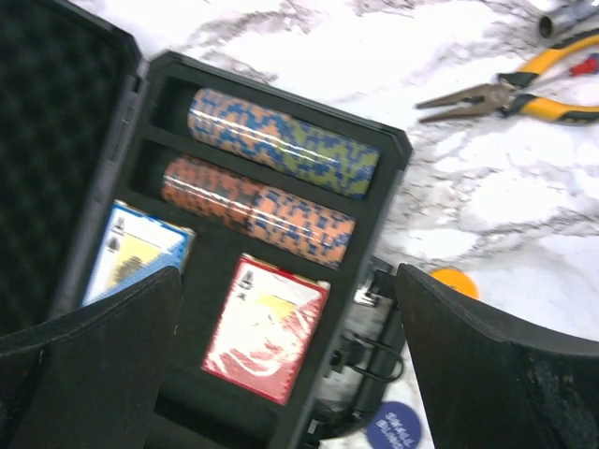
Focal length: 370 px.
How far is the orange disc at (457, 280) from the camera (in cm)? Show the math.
Real size ~ 3.7 cm
Endpoints: (436, 270), (477, 290)
Size in the image = sqrt((477 - 436)**2 + (290 - 270)**2) = 46 px
Distance = focal length * real size / size in the image = 370 * 3.7 / 46 = 29.8 cm
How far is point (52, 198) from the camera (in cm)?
28.8
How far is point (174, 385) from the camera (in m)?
0.303
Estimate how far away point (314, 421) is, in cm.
28.6
